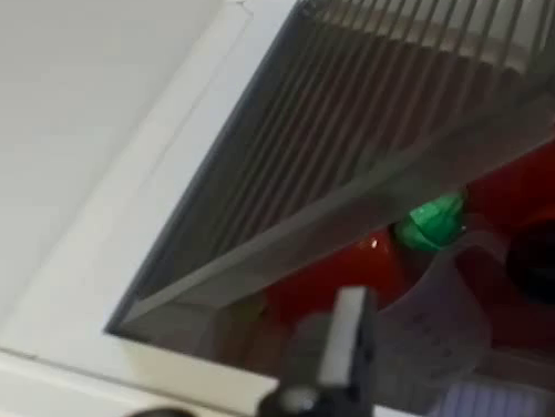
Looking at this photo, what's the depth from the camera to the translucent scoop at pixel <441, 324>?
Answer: 20.3 inches
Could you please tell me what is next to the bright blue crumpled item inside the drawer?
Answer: The crumpled item is actually green, and it sits beside red objects and a translucent plastic item.
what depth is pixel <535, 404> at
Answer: 22.6 inches
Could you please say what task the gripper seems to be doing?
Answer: It seems to be reaching into a white container or drawer that holds colourful items, perhaps to pick something up.
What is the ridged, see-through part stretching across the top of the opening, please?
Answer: A clear ribbed panel or cover
